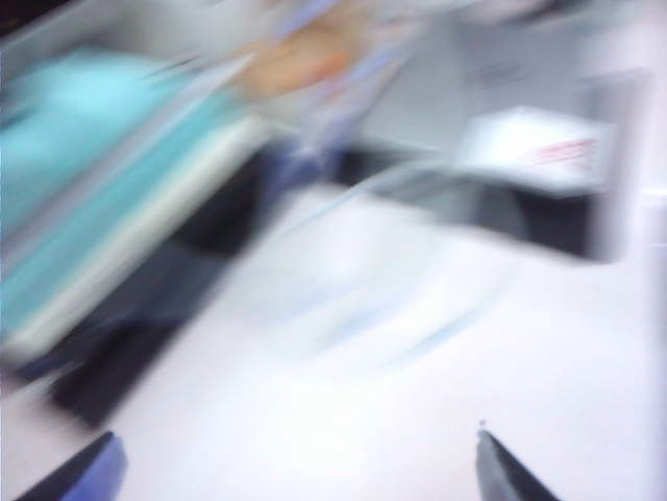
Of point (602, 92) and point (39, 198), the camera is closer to point (39, 198).
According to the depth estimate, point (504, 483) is 80 millimetres from the camera.
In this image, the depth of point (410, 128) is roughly 470 millimetres.
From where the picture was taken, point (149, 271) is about 342 millimetres away.
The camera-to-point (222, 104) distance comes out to 395 millimetres.
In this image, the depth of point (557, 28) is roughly 582 millimetres.
